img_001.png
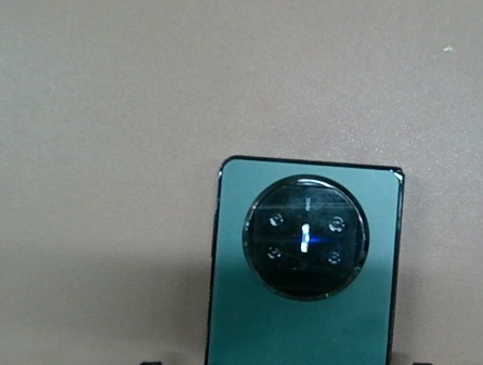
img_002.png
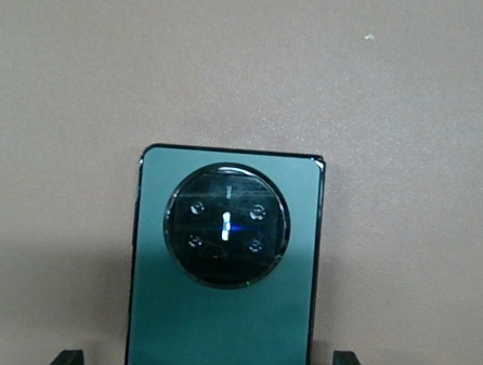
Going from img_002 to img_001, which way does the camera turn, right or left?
Left

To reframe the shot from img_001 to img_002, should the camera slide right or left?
Right

